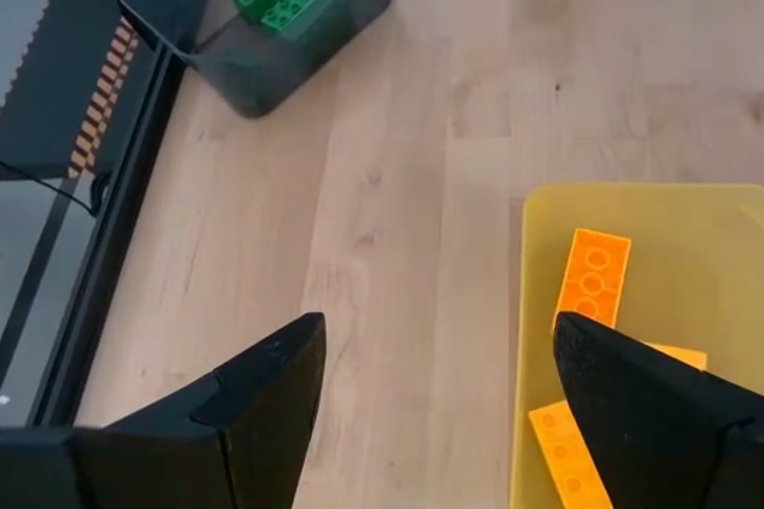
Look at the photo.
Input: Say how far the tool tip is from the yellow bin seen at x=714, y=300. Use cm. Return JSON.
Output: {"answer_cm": 23.2}
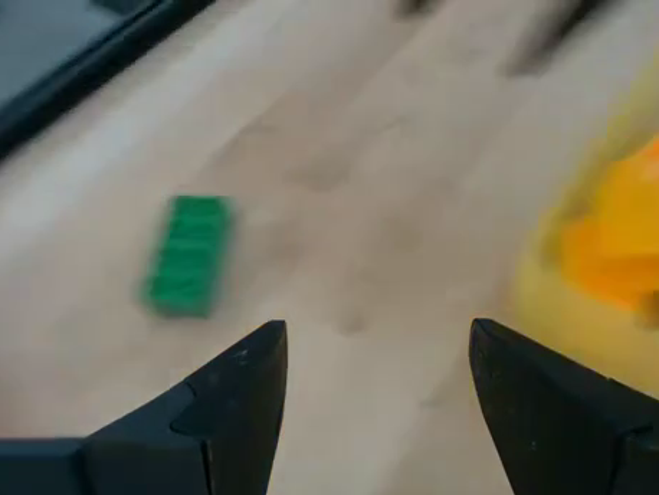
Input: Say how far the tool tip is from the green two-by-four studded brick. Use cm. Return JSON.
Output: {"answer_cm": 15.0}
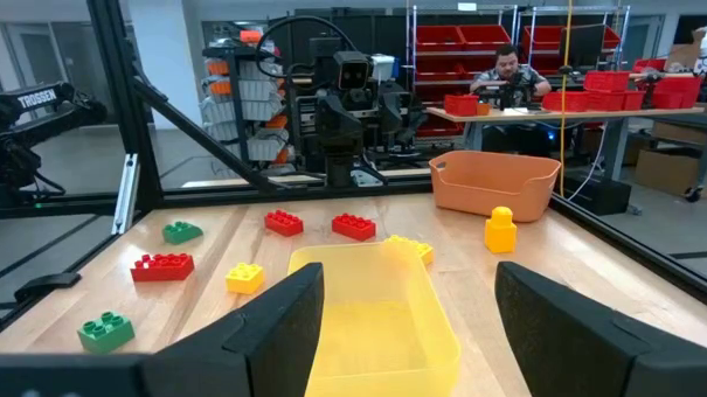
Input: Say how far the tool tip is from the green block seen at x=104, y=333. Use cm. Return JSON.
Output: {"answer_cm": 35.1}
